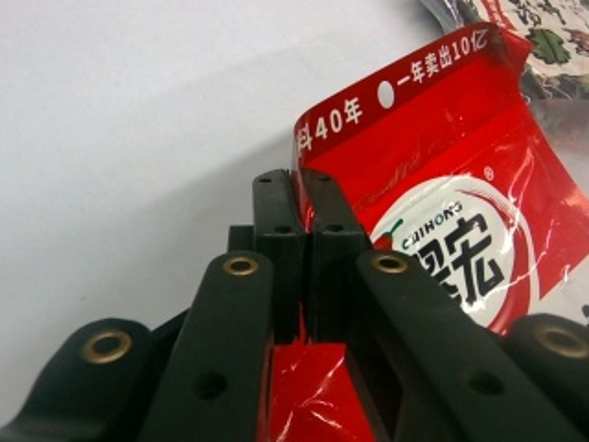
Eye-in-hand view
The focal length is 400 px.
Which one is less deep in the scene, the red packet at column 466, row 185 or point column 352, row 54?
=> the red packet at column 466, row 185
